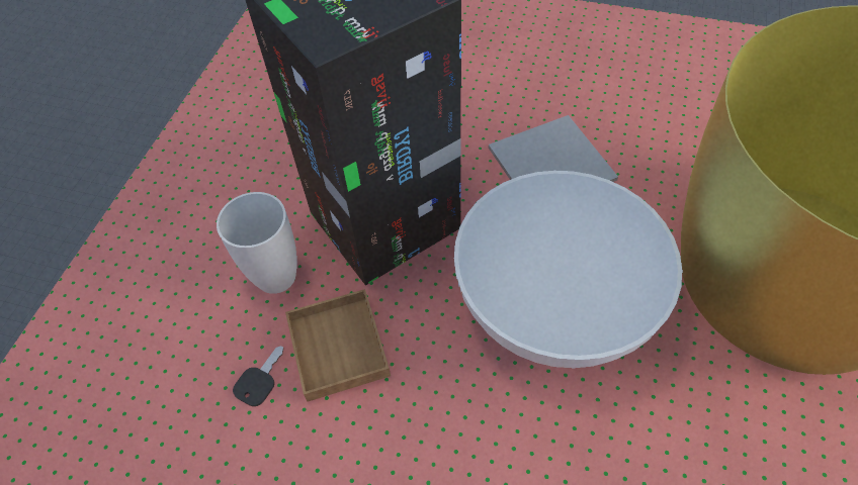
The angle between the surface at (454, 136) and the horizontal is 90°.
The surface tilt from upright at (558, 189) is 16°.
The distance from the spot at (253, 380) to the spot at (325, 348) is 58 mm.
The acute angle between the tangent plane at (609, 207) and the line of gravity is 18°.
